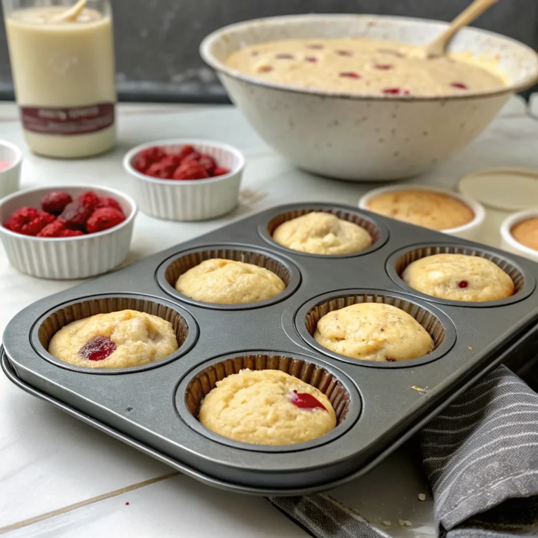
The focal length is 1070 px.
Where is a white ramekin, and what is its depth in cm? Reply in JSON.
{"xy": [455, 231], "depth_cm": 64.8}
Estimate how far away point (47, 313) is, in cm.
53.7
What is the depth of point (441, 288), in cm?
58.0
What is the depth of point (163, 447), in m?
0.472
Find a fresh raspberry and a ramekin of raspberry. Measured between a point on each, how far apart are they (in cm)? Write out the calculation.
Fresh raspberry: at (104, 219), depth ≈ 62.0 cm
Ramekin of raspberry: at (185, 178), depth ≈ 68.7 cm
Offset across the image ≈ 5.1 cm
Depth offset = 68.7 − 62.0 = 6.7 cm
Distance = √(offset across the image² + depth offset²) = √(5.1² + 6.7²) = 8.4 cm
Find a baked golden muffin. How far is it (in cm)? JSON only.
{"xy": [266, 409], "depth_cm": 48.8}
